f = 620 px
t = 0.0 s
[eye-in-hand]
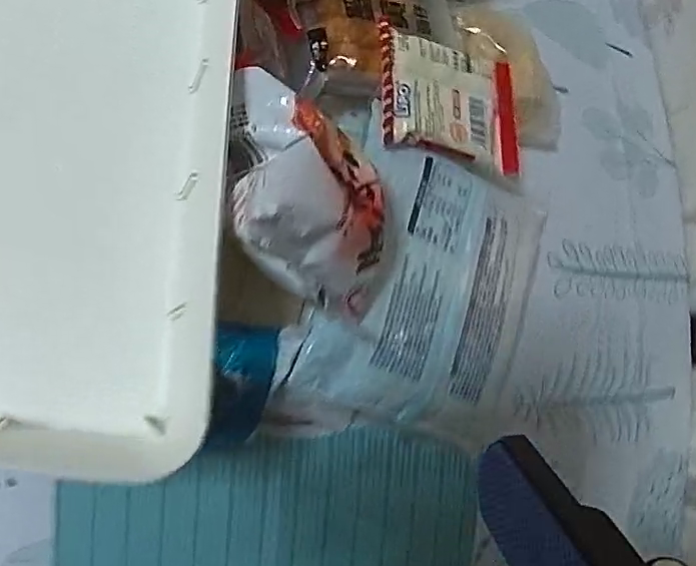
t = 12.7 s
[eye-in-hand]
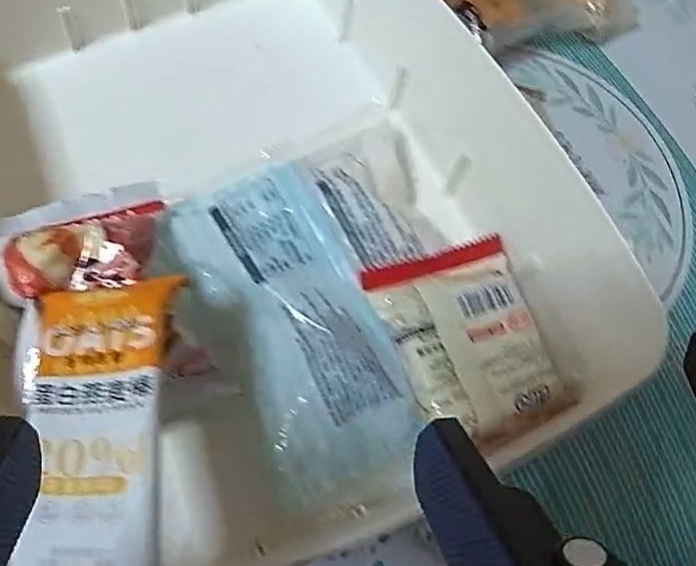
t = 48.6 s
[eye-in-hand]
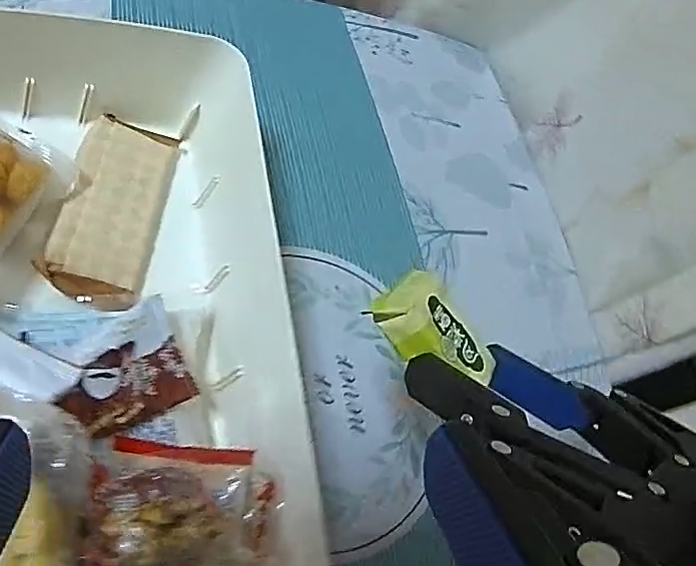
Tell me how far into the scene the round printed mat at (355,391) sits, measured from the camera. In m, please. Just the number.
0.400

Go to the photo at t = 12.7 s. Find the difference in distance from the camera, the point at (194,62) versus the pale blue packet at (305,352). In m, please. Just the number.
0.097

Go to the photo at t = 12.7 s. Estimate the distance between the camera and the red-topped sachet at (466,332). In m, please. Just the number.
0.246

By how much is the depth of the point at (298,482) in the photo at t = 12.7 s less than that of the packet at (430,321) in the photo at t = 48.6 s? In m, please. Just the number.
0.052

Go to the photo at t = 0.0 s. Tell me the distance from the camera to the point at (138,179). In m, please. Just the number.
0.299

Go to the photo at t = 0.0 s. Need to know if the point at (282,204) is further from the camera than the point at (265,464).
no

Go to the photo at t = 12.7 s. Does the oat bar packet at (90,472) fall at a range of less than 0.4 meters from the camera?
yes

